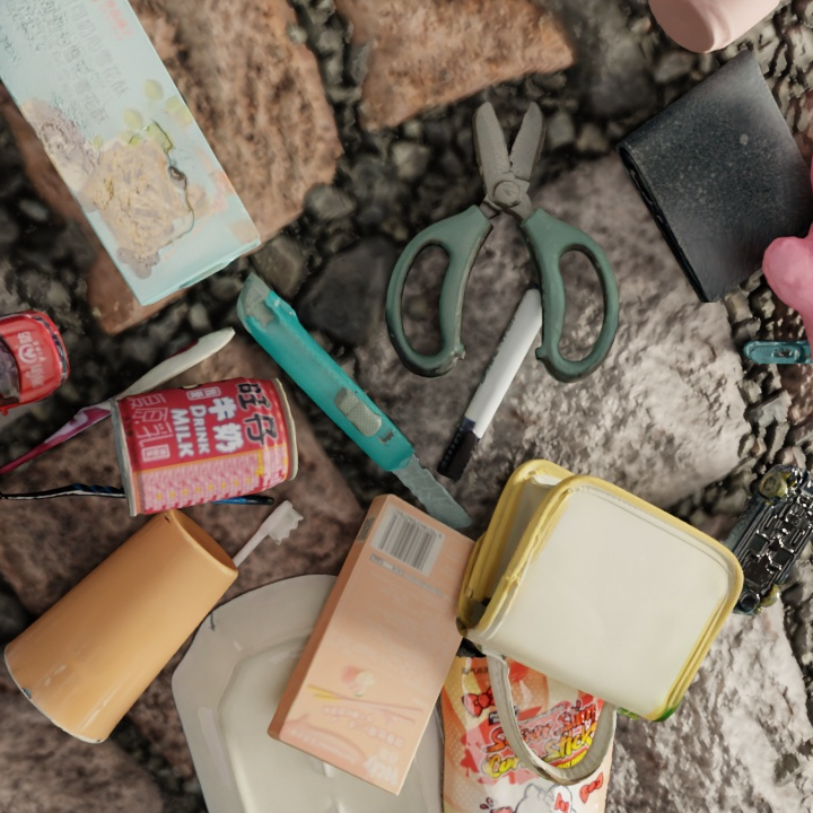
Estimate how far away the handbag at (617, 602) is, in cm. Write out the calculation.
Edge pixels: (660, 509), (520, 760)
Actual size across the line of sight ≈ 17.7 cm
Apparent size = √((660 - 520)² + (760 - 509)²) = 287 px
Focal length ≈ 1040 px
Distance from the camera = focal length × actual size / apparent size = 1040 × 17.7 / 287 = 64.1 cm
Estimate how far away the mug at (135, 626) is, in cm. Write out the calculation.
Edge pixels: (205, 531), (39, 711)
Actual size across the line of sight ≈ 14.1 cm
Apparent size = √((205 - 39)² + (711 - 531)²) = 245 px
Distance from the camera = focal length × actual size / apparent size = 1040 × 14.1 / 245 = 59.9 cm
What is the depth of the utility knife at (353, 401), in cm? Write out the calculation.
Edge pixels: (242, 289), (465, 530)
Actual size across the line of sight ≈ 19.7 cm
Apparent size = √((465 - 242)² + (530 - 289)²) = 328 px
Distance from the camera = focal length × actual size / apparent size = 1040 × 19.7 / 328 = 62.5 cm
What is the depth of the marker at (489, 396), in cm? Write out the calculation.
Edge pixels: (540, 294), (449, 479)
Actual size across the line of sight ≈ 12.5 cm
Apparent size = √((540 - 449)² + (479 - 294)²) = 206 px
Distance from the camera = focal length × actual size / apparent size = 1040 × 12.5 / 206 = 63.1 cm
